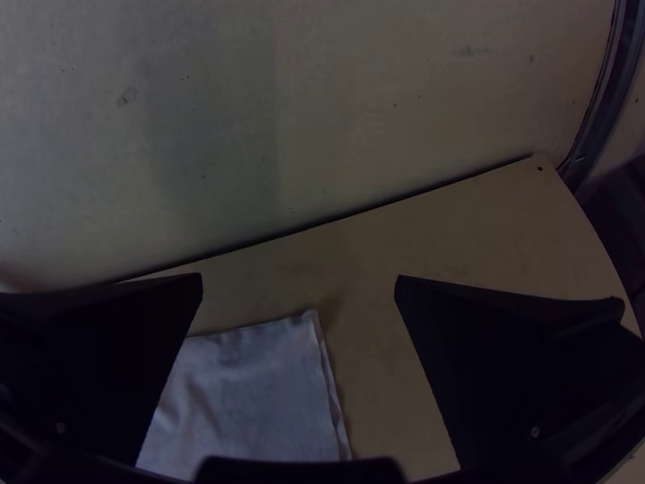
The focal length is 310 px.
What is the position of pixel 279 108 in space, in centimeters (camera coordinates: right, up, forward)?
(-3.0, 9.5, 20.3)

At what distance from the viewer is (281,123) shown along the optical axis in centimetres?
21.5

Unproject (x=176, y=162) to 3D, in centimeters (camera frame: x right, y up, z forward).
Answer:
(-11.8, 6.2, 22.2)

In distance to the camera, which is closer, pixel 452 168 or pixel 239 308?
pixel 239 308

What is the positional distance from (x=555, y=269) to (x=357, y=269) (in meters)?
0.197

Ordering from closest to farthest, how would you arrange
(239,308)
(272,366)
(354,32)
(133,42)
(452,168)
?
(133,42) → (354,32) → (272,366) → (239,308) → (452,168)

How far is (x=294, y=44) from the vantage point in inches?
6.48

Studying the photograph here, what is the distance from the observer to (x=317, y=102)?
20.7 centimetres

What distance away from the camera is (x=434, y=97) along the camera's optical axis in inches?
8.72

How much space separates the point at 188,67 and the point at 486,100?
25.1 centimetres

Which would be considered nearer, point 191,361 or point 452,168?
point 191,361

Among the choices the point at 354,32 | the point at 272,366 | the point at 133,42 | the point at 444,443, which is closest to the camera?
the point at 133,42

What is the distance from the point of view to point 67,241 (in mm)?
265

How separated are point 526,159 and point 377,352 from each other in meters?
0.273

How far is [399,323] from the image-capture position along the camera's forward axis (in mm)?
246

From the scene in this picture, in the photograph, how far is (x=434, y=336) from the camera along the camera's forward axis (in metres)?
0.084

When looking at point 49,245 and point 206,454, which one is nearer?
point 206,454

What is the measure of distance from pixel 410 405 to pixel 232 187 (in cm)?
23.7

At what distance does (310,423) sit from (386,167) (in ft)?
0.770

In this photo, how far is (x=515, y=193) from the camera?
0.915ft

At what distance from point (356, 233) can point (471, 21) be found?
0.215 m

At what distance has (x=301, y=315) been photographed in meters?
0.265

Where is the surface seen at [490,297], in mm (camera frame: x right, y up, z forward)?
(42, -15, 69)
